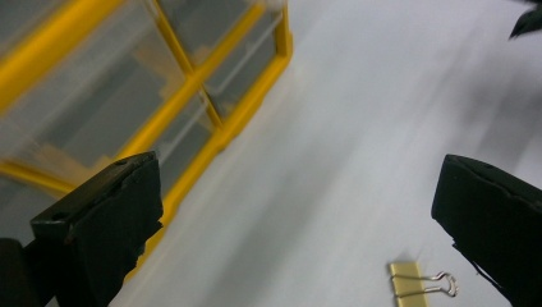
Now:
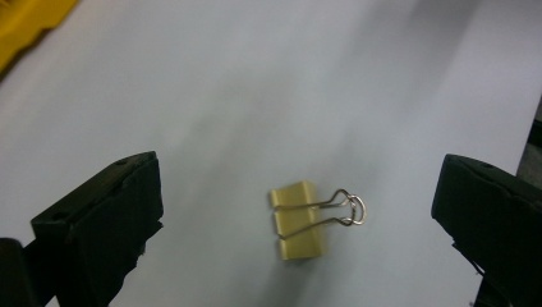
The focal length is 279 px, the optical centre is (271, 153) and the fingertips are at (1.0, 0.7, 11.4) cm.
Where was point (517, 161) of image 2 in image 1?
out of view
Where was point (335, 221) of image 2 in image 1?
[442, 292]
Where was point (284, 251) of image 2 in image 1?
[400, 305]
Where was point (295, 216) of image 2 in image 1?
[409, 283]
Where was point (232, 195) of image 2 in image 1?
[362, 262]
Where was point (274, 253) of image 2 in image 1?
[391, 305]
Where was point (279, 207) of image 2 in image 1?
[396, 275]
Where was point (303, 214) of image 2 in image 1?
[415, 283]
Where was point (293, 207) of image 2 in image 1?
[407, 276]
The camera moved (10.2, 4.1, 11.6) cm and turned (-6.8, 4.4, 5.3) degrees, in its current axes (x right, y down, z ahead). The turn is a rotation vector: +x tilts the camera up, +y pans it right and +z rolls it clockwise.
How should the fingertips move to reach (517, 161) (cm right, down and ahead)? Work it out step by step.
Same point in image 1: out of view, so can't triangulate
Depth by eye: about 17.8 cm
Right of the camera: about 15.9 cm
Down from the camera: about 0.5 cm
From the fingertips = (right, down, depth) - fingertips = (15.9, 0.5, 17.8) - (1.0, 0.7, 11.4) = (14.9, -0.2, 6.4) cm
If I closed now, would that point be between the fingertips? no
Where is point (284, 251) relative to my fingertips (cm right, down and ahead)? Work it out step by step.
Same point in image 1: (400, 305)
Lens distortion: small
Without the rotation = (400, 305) rotated by (6.8, -4.4, -5.3) degrees = (380, 250)
Shift in x = 380 - 284 = 96 px
Pixels from centre = 380 - 271 = 109 px
Depth = (focal length * move right - pixels from centre * move ahead) / shift = (279 * 10.2 - 109 * 11.6) / 96 = (2845.8 - 1264.4) / 96 = 1581.4 / 96 = 16.5 cm
Right of the camera = (x - centre x) * depth / focal length = (284 - 271) * 16.5 / 279 = 0.8 cm
Down from the camera = (y - centre y) * depth / focal length = (251 - 153) * 16.5 / 279 = 5.8 cm
From the fingertips = (right, down, depth) - fingertips = (0.8, 5.8, 16.5) - (1.0, 0.7, 11.4) = (-0.2, 5.1, 5.1) cm
If I closed now, would that point be between the fingertips? no
